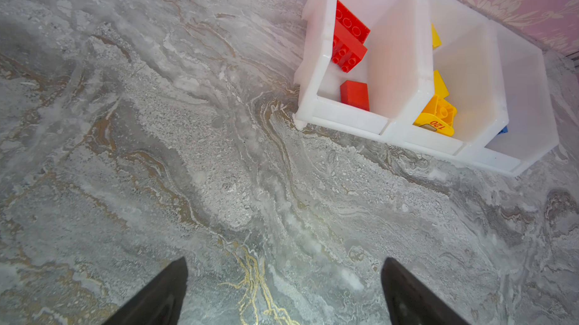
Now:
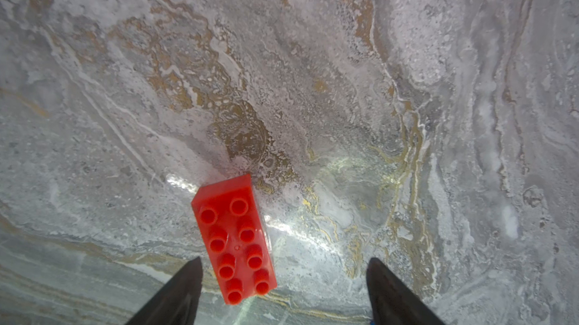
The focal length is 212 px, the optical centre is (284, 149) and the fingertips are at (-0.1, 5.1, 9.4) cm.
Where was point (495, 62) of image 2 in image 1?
[282, 191]
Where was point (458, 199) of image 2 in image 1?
[304, 285]
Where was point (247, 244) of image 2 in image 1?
out of view
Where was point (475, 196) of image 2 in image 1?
[316, 276]
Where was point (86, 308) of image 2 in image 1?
out of view
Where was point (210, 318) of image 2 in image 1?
out of view
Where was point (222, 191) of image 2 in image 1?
out of view
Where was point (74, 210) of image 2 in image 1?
out of view
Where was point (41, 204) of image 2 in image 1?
out of view
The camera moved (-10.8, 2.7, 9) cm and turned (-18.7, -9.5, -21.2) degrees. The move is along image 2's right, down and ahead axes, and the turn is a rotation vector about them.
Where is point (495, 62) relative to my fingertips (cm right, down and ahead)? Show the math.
In image 1: (282, 191)
Lens distortion: small
Corrected for the turn = (282, 191) rotated by (18.7, 9.5, 21.2) degrees = (314, 126)
Shift in x = 314 - 495 = -181 px
Pixels from centre = 314 - 284 = 30 px
Depth = (focal length * move right - pixels from centre * move ahead) / shift = (212 * (-10.8) - 30 * 9) / (-181) = (-2289.6 - 270) / (-181) = -2559.6 / (-181) = 14.1 cm
Right of the camera ≈ 14.1 cm
Down from the camera ≈ -5.4 cm
Offset = (right, down, depth) - fingertips = (14.1, -5.4, 14.1) - (-0.1, 5.1, 9.4) = (14.2, -10.5, 4.7) cm
If I closed now, would that point be between the fingertips? no
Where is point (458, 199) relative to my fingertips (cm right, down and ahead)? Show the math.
In image 1: (304, 285)
Lens distortion: small
Corrected for the turn = (304, 285) rotated by (18.7, 9.5, 21.2) degrees = (301, 208)
Shift in x = 301 - 458 = -157 px
Pixels from centre = 301 - 284 = 17 px
Depth = (focal length * move right - pixels from centre * move ahead) / shift = (212 * (-10.8) - 17 * 9) / (-157) = (-2289.6 - 153) / (-157) = -2442.6 / (-157) = 15.6 cm
Right of the camera ≈ 12.9 cm
Down from the camera ≈ 3.5 cm
Offset = (right, down, depth) - fingertips = (12.9, 3.5, 15.6) - (-0.1, 5.1, 9.4) = (13.0, -1.6, 6.2) cm
If I closed now, would that point be between the fingertips? no
